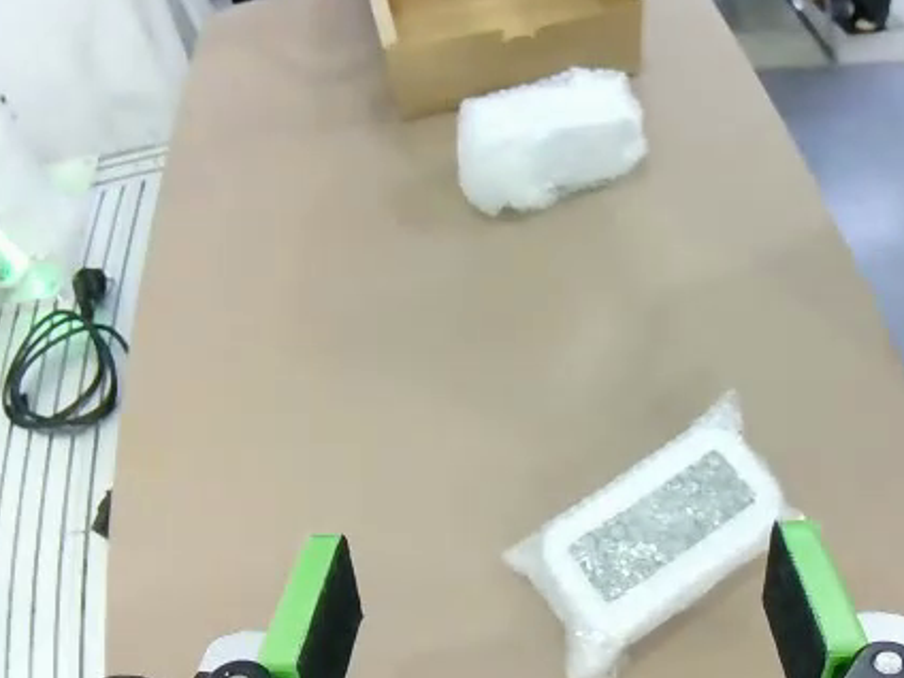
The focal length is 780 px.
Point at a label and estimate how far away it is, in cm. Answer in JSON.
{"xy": [651, 538], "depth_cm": 42.4}
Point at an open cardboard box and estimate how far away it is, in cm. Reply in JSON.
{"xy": [499, 3], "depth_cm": 81.7}
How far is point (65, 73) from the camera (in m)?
1.649
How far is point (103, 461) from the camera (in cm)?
65.9
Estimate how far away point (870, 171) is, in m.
1.920
